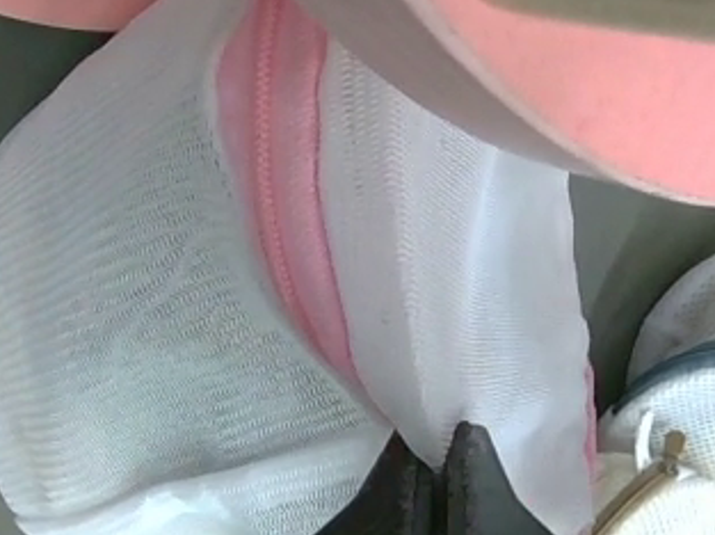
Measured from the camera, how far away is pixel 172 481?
0.617 feet

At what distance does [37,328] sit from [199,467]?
5.1 cm

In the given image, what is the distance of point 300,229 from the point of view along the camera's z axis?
0.14 m

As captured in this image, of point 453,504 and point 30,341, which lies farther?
point 30,341

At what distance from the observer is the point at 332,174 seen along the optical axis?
13.7 cm

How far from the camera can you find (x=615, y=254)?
1.367ft

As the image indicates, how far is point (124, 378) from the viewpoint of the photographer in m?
0.19

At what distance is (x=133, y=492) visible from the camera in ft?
0.64

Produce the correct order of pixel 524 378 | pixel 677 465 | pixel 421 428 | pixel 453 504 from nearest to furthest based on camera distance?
pixel 453 504, pixel 421 428, pixel 524 378, pixel 677 465

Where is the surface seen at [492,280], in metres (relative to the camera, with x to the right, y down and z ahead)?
(0.023, 0.002, 0.149)

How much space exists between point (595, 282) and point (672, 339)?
0.194ft

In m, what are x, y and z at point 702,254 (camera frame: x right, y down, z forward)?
(0.185, -0.007, 0.467)

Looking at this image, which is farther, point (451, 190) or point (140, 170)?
point (140, 170)

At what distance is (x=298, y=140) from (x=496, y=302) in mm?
43

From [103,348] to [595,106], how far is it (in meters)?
0.14

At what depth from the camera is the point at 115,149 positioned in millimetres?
185

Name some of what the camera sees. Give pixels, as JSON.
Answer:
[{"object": "pink zipper band", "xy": [293, 170]}]

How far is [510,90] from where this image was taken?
0.07 metres
